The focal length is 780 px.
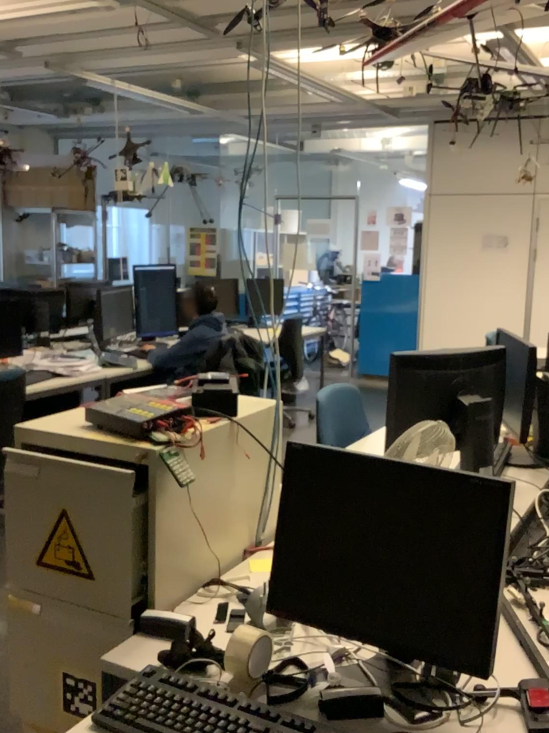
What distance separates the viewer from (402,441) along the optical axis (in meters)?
2.03

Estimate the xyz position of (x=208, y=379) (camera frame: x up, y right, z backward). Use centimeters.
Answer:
(-4, -17, -206)

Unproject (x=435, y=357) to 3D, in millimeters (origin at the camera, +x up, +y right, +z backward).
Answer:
(28, 530, -2563)

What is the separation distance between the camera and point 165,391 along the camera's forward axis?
1976 mm

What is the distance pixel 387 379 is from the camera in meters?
2.54

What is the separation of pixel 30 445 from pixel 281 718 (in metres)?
0.91

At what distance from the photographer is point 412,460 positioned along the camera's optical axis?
185 cm

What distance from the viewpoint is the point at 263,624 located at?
170cm

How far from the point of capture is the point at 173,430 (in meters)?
1.84

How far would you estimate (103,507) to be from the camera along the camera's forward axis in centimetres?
175

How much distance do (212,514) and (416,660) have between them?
2.25 feet

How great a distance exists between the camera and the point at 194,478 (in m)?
1.87

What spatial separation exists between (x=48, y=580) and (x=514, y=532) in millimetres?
1374

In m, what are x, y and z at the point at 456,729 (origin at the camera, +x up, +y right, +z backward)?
(-0.62, 0.31, -1.34)

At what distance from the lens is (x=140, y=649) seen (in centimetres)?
160
